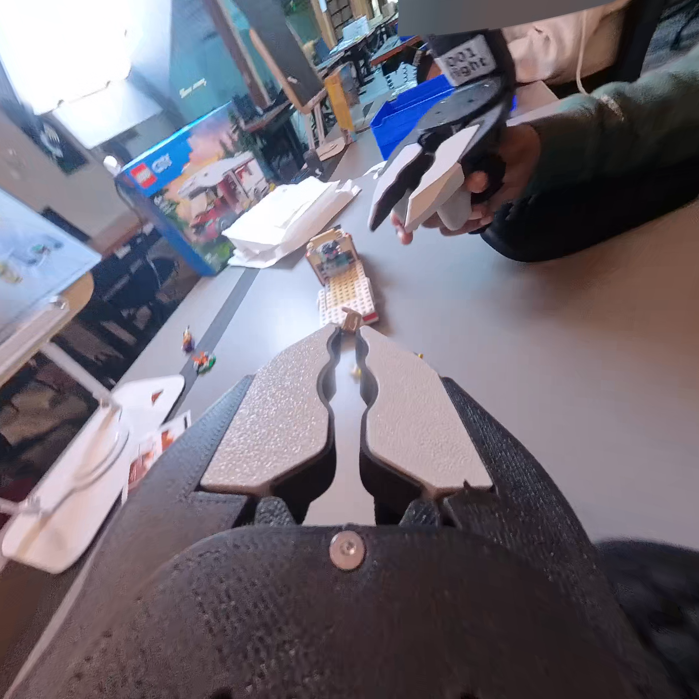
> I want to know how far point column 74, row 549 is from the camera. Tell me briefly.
Somewhere near 11 inches.
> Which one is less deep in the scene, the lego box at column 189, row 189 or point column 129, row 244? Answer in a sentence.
The nearer one is the lego box at column 189, row 189.
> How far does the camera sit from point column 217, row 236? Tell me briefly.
Depth: 24 inches.
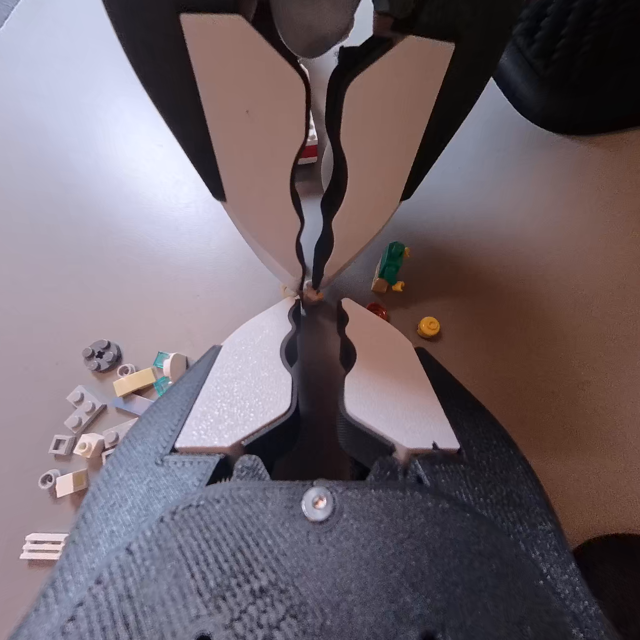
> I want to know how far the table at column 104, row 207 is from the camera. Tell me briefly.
Somewhere near 7 inches.
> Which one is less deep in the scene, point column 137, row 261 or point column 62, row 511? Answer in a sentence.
The nearer one is point column 62, row 511.
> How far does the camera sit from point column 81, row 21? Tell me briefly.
Depth: 9 inches.
